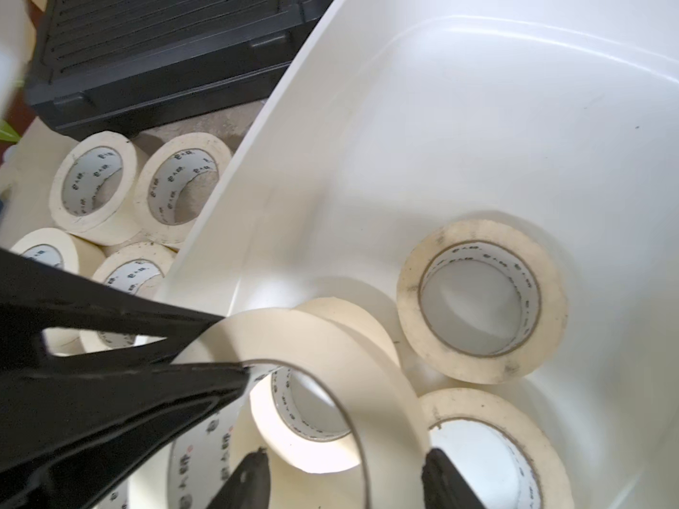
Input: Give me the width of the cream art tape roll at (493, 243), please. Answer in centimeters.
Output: 11.2
